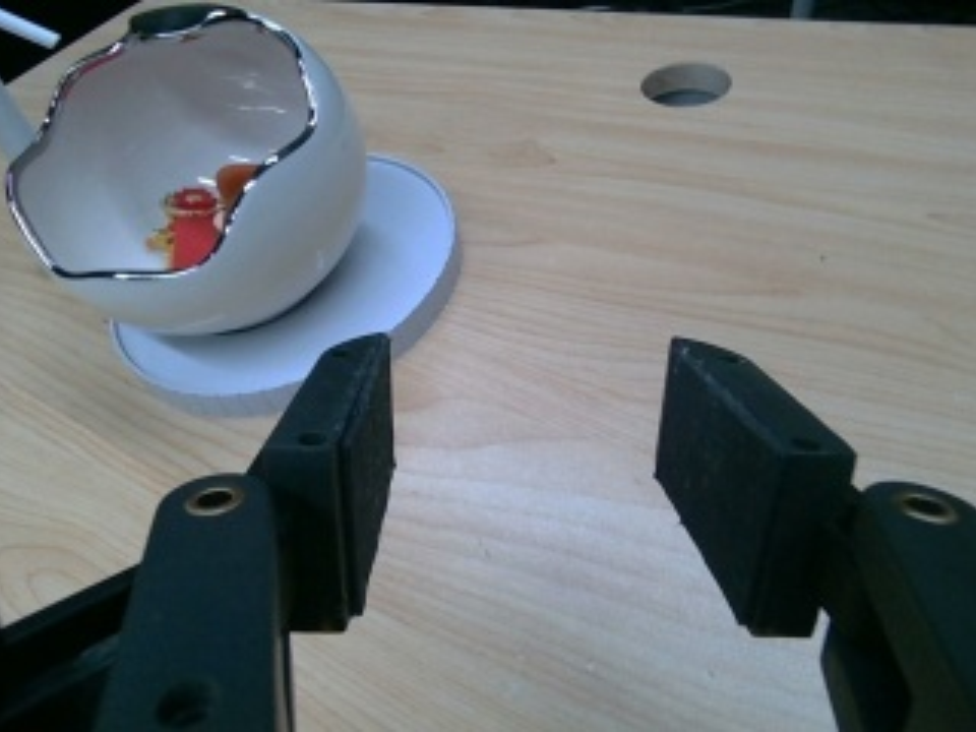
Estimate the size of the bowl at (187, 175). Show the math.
Actual size ~ 12.3 cm
Opposite edges: (76, 294), (315, 55)
Apparent size = sqrt((315 - 76)**2 + (294 - 55)**2) = 338 px
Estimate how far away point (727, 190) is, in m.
0.313
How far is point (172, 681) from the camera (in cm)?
4.8
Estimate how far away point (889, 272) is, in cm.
26.6
